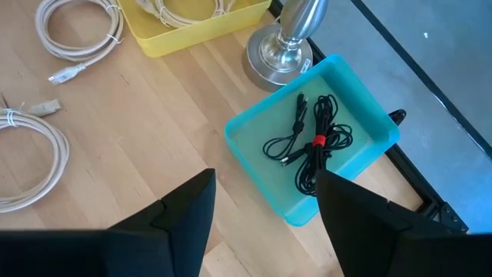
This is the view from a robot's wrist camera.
Check whether the end effector's approach axis comes within 1 inch of the teal bin located at (264, 123). Answer yes or no. No
Would the gripper still be short of the teal bin located at (264, 123) after advancing 6 inches in the direction it points? Answer yes or no. Yes
